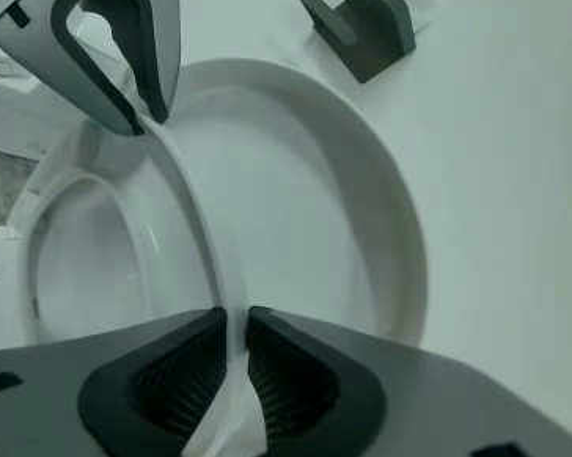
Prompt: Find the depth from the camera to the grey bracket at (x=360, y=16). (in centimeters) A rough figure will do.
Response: 29

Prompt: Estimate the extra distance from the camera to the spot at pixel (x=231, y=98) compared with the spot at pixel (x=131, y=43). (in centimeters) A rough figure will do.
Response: 7

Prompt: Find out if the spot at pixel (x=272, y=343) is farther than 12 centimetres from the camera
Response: No.

